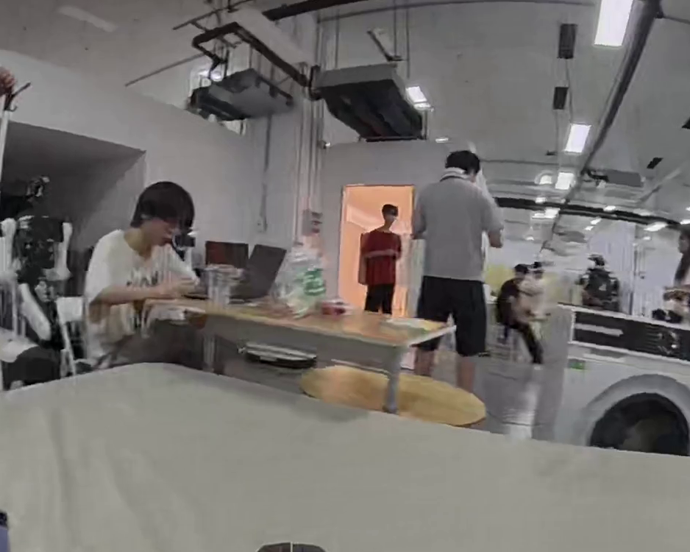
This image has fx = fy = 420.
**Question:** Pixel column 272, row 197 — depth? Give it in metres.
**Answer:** Approximately 6.21 meters

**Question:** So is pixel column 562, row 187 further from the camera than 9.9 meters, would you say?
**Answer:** No

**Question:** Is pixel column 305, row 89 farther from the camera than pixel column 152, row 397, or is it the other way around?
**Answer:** Pixel column 305, row 89

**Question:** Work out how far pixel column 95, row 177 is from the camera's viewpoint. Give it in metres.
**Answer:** Approximately 4.75 meters

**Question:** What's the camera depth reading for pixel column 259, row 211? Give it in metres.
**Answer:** Approximately 6.25 meters

